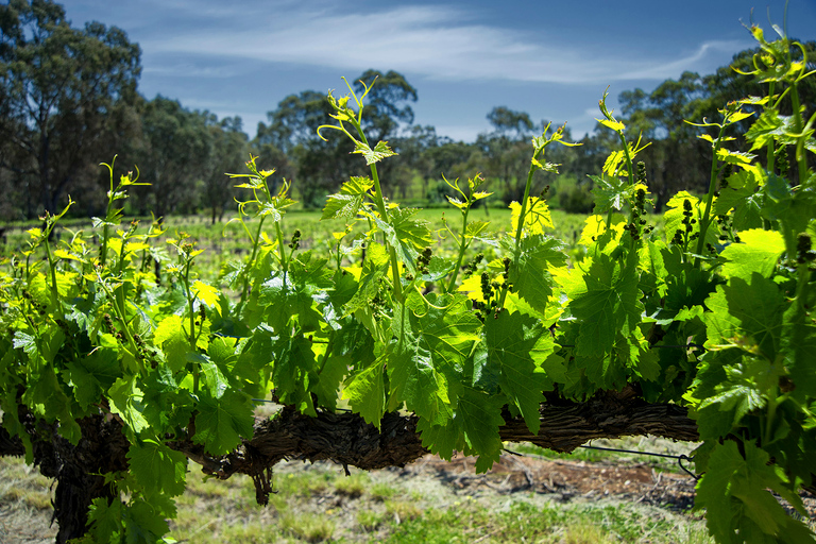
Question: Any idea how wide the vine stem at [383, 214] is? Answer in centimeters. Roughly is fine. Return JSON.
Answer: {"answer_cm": 1}

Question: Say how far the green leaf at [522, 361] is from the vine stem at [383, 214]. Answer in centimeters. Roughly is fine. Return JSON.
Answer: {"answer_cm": 30}

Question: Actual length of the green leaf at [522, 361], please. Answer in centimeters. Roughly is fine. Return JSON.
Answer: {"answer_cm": 18}

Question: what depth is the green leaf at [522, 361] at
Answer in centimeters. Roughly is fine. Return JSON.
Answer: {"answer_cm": 95}

